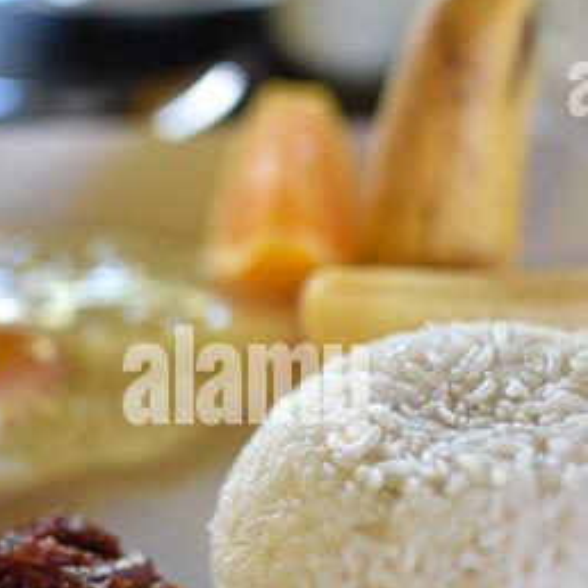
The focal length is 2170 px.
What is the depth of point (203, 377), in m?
0.643
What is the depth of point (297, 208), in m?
0.689
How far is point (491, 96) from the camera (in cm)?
67.3
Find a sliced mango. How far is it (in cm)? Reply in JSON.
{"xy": [286, 194], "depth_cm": 69.3}
